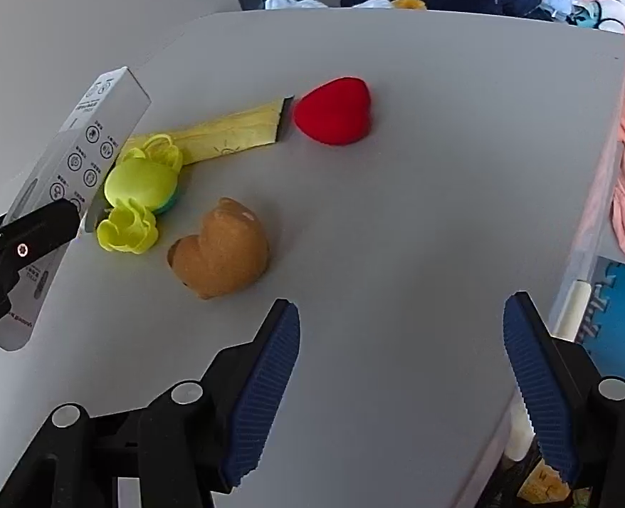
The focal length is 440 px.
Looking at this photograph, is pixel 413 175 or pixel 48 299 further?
pixel 48 299

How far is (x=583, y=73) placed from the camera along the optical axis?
0.698 feet

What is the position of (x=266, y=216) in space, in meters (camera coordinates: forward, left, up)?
(0.229, 0.024, 0.019)

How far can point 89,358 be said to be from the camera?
8.45 inches

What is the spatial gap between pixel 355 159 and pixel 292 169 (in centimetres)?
3.7

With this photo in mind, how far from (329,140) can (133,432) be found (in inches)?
7.59

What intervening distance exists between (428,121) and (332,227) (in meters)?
0.09

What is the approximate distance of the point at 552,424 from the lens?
0.07 m

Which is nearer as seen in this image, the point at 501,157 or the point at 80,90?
the point at 501,157

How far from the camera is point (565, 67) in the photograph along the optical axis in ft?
0.73

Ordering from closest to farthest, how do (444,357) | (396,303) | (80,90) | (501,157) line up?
1. (444,357)
2. (396,303)
3. (501,157)
4. (80,90)

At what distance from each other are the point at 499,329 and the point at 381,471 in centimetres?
6.8

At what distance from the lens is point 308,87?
0.30m

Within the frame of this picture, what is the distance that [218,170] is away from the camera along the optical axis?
0.883ft

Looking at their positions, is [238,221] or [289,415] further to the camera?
[238,221]

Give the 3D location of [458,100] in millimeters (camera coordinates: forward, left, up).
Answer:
(234, -84, 89)

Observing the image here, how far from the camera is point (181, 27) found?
0.49 m

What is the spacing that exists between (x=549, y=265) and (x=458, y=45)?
7.47 inches

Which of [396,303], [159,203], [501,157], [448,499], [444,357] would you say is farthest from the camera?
[159,203]

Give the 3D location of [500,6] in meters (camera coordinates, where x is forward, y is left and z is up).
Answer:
(0.417, -0.211, 0.289)

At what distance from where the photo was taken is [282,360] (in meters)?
0.11

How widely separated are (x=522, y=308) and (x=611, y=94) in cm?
18.2

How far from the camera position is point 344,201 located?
8.52 inches
